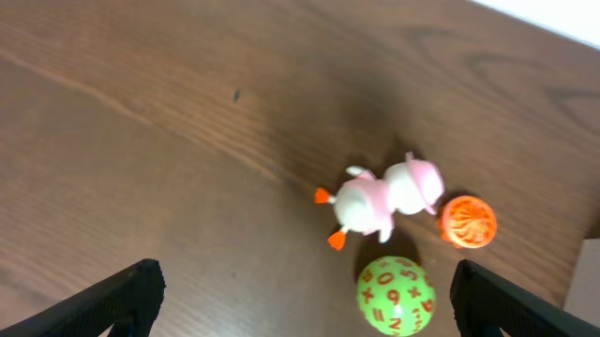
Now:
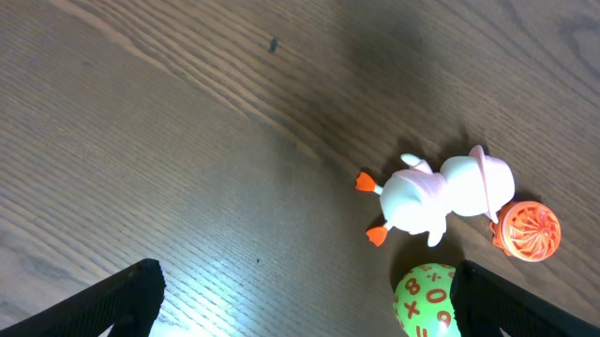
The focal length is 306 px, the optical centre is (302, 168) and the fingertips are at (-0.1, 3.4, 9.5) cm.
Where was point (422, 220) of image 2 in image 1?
[371, 220]
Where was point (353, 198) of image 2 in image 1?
[314, 211]
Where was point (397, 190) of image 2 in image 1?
[346, 197]
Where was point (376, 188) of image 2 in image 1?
[330, 199]
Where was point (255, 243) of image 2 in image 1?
[231, 260]
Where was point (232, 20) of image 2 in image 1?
[202, 80]
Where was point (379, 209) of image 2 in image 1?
[334, 216]
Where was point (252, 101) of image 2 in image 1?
[222, 140]
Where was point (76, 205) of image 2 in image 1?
[72, 241]
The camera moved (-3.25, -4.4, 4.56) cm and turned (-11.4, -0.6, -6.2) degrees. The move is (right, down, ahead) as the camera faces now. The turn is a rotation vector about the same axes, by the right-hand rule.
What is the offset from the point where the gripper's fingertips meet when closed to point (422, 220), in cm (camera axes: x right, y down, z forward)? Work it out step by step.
Match in image 1: (371, 220)
Lens distortion: small
Without the rotation = (371, 220) rotated by (11.4, 0.6, 6.2) degrees = (371, 166)
Disparity in y = 166 - 220 = -54 px
Pixels from centre = 166 - 168 = -2 px
Depth = (focal length · move down - pixels from centre · move ahead) / disparity = (306 · (-4.4) - (-2) · 4.56) / (-54) = (-1346.4 - (-9.12)) / (-54) = -1337.28 / (-54) = 24.8 cm
Right of the camera = (x - centre x) · depth / focal length = (422 - 302) · 24.8 / 306 = 9.7 cm
Down from the camera = (y - centre y) · depth / focal length = (220 - 168) · 24.8 / 306 = 4.2 cm
From the fingertips = (right, down, depth) - fingertips = (9.7, 4.2, 24.8) - (-0.1, 3.4, 9.5) = (9.8, 0.8, 15.3) cm
Between the fingers? no
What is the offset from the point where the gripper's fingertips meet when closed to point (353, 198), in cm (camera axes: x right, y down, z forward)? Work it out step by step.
Match in image 1: (314, 211)
Lens distortion: small
Without the rotation = (314, 211) rotated by (11.4, 0.6, 6.2) degrees = (316, 151)
Disparity in y = 151 - 198 = -47 px
Pixels from centre = 151 - 168 = -17 px
Depth = (focal length · move down - pixels from centre · move ahead) / disparity = (306 · (-4.4) - (-17) · 4.56) / (-47) = (-1346.4 - (-77.52)) / (-47) = -1268.88 / (-47) = 27.0 cm
Right of the camera = (x - centre x) · depth / focal length = (353 - 302) · 27.0 / 306 = 4.5 cm
Down from the camera = (y - centre y) · depth / focal length = (198 - 168) · 27.0 / 306 = 2.6 cm
From the fingertips = (right, down, depth) - fingertips = (4.5, 2.6, 27.0) - (-0.1, 3.4, 9.5) = (4.6, -0.8, 17.5) cm
Between the fingers? no
